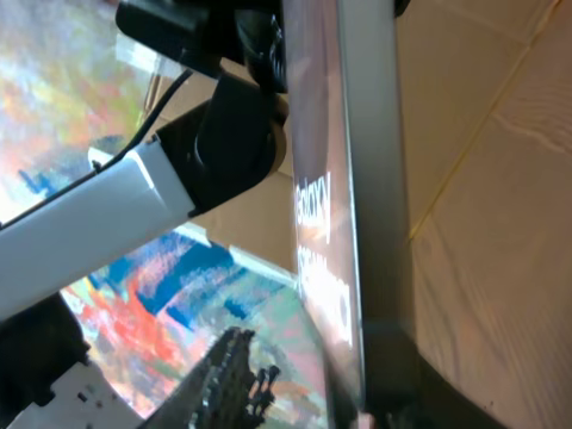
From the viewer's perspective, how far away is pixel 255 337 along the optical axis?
0.97 m

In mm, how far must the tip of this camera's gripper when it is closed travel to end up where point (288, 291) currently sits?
823

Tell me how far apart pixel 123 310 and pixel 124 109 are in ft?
1.75

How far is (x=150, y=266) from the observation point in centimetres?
98.3

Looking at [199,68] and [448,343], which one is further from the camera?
[448,343]

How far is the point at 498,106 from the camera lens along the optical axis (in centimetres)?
63.3

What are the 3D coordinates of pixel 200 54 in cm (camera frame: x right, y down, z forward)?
(-4.9, -9.3, 22.5)

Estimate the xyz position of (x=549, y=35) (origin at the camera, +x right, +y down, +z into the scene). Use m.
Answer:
(0.397, -0.270, 0.565)

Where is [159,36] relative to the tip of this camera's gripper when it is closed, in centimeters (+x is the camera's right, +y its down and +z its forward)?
(-7.5, -13.7, 12.7)

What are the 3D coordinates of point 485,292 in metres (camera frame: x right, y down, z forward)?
(0.223, 0.087, 0.425)

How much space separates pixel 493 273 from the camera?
0.42 metres

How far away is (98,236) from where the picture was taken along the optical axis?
236 millimetres

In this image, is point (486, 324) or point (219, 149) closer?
point (219, 149)

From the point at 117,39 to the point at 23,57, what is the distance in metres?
0.25

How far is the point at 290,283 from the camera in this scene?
0.88 meters

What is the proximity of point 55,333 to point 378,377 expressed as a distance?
325mm

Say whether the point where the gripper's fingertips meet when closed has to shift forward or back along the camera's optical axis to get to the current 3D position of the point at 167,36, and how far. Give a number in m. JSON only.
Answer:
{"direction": "forward", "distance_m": 0.125}

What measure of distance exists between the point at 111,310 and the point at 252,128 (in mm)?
1010

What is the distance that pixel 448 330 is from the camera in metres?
0.46

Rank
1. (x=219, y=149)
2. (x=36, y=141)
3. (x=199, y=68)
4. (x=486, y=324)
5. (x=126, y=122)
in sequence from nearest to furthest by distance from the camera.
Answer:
(x=219, y=149), (x=199, y=68), (x=486, y=324), (x=126, y=122), (x=36, y=141)

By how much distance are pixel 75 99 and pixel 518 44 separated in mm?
897

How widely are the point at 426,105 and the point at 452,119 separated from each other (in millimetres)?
53

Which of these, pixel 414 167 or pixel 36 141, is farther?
pixel 36 141

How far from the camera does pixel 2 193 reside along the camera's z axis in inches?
40.03

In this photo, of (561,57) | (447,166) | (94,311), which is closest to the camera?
(561,57)

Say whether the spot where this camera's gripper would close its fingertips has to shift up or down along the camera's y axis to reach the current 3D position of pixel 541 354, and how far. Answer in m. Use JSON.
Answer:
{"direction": "down", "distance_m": 0.078}

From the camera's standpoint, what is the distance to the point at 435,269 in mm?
583
